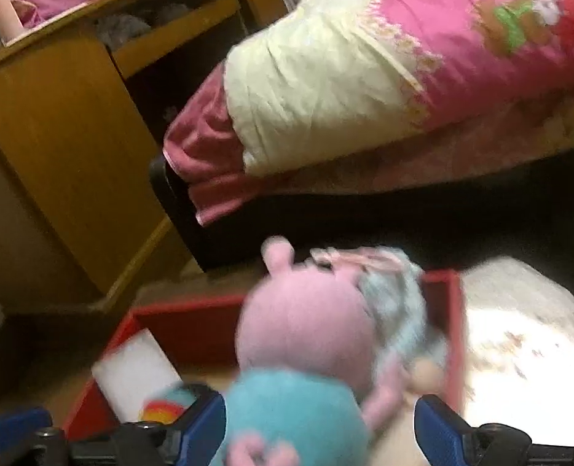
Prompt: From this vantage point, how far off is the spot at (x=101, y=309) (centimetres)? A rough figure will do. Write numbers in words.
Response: eighty-one centimetres

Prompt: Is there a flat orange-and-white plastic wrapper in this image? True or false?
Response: false

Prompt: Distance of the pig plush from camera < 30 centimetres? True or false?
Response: true

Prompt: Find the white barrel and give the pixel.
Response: white barrel not found

